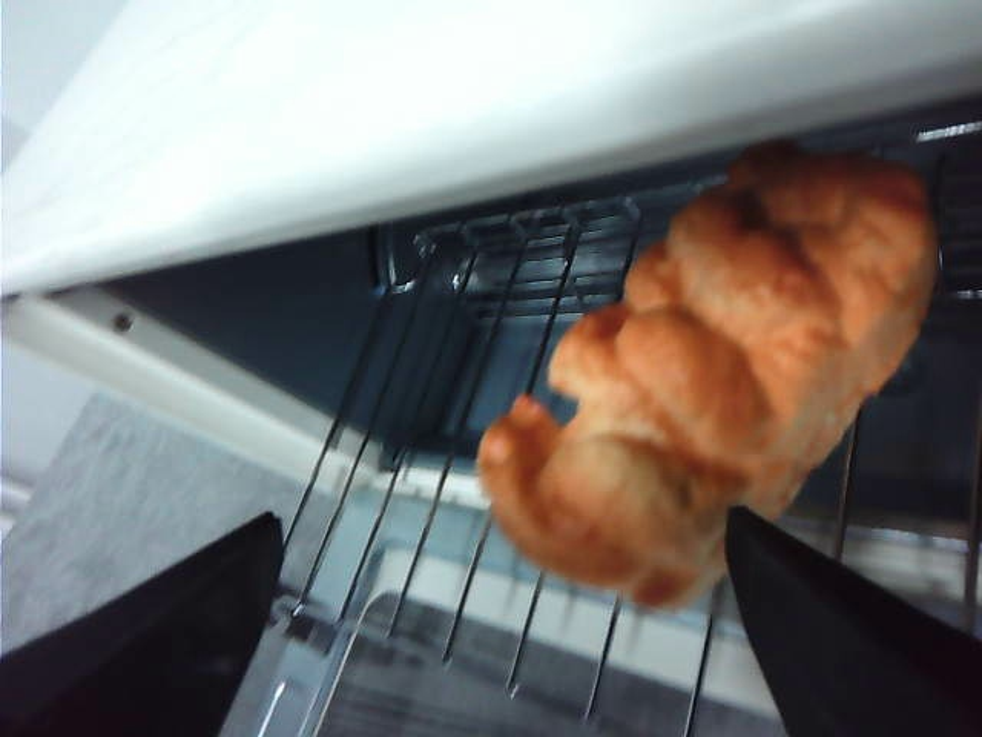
Prompt: Determine the lateral and vertical displacement of the end effector required to align it with the bread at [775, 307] in the gripper's frame. Use inches.
Response: 1.9 to the right, then 1.5 up

Prompt: How much further along its pointing direction must the tool tip go to reach the level of the bread? Use inches. Leave out the unit.
Response: 0.6

